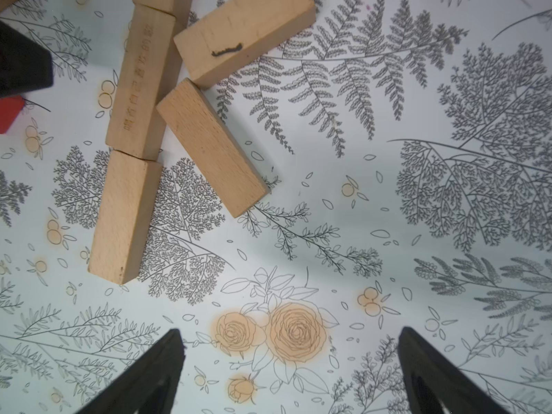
Q: Give me the range from the camera to the surface at 253,171.
Options: 13.6 cm | 23.6 cm
A: 13.6 cm
Q: how far apart the surface at 138,140 and the surface at 253,171
Options: 3.7 cm | 7.1 cm
A: 7.1 cm
Q: what depth is the surface at 478,43 at
Options: 12.2 cm | 6.6 cm
A: 12.2 cm
Q: Which of these is closer to the viewer: the surface at 65,239 or the surface at 138,140?
Options: the surface at 65,239 | the surface at 138,140
A: the surface at 138,140
Q: Find the depth of the surface at 47,262.
Options: 17.5 cm | 26.3 cm | 7.8 cm | 11.7 cm
A: 17.5 cm
Q: Is the camera closer to the surface at 486,53 than to the surface at 163,316?
Options: No | Yes
A: Yes
Q: What's the spatial distance between the surface at 47,262 and the surface at 478,43?
Options: 18.5 cm | 30.5 cm
A: 30.5 cm
Q: How long would a straight line from the surface at 65,239 to the surface at 486,53 be?
Options: 8.1 cm | 12.3 cm | 28.7 cm | 18.8 cm
A: 28.7 cm
